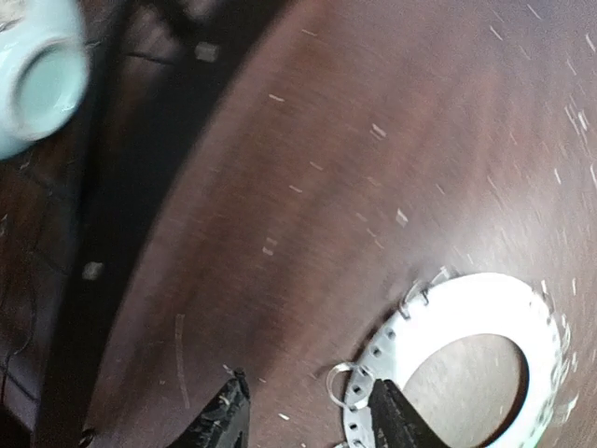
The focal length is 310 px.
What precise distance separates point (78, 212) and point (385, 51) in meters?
0.206

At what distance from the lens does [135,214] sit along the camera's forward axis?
15.5 cm

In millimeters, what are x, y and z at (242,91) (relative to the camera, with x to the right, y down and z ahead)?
(-36, -78, 158)

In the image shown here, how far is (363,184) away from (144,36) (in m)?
0.173

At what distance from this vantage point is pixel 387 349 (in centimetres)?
14.6

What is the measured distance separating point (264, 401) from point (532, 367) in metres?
0.156

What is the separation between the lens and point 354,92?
0.157 meters

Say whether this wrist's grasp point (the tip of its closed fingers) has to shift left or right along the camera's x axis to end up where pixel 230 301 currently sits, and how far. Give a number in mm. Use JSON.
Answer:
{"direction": "left", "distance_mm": 39}

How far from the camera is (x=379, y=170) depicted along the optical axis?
0.153m

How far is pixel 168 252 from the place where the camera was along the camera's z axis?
15.3 cm

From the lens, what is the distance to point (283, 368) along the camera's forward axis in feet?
0.484

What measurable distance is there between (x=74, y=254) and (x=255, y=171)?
0.123m

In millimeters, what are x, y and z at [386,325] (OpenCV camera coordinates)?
(39, 45, 147)

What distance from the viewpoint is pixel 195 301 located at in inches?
5.95

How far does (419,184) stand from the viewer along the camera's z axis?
0.152 m

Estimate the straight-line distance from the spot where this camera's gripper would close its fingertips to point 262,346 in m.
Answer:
0.060

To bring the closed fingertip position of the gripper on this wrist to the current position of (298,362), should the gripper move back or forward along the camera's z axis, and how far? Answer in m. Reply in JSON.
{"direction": "forward", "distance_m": 0.054}

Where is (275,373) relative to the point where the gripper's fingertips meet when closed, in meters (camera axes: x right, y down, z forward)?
(-0.017, 0.019, 0.054)

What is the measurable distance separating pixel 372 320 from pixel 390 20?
17.7 cm

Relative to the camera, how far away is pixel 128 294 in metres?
0.152

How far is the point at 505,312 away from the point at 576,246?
7.0cm

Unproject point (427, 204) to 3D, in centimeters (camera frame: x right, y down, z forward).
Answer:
(6.1, -1.5, 15.1)
